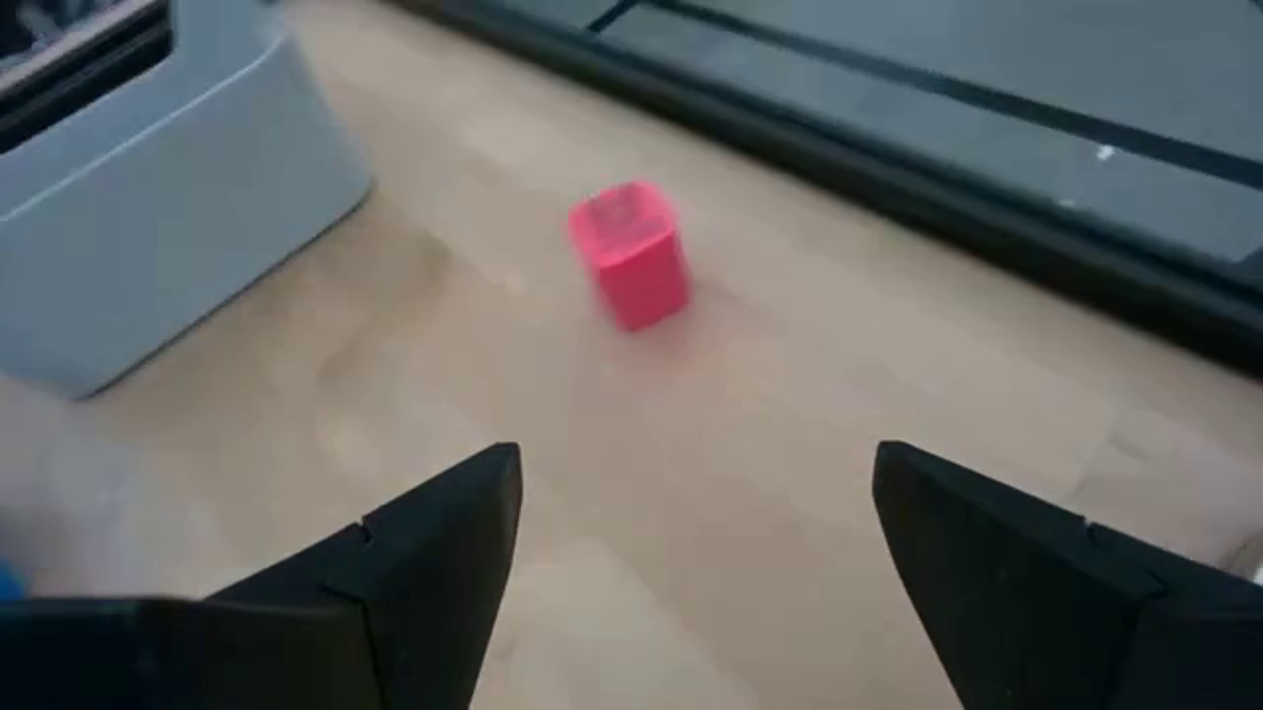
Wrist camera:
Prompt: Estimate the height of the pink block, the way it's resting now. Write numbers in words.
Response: four centimetres

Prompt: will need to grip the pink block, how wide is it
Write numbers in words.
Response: three centimetres

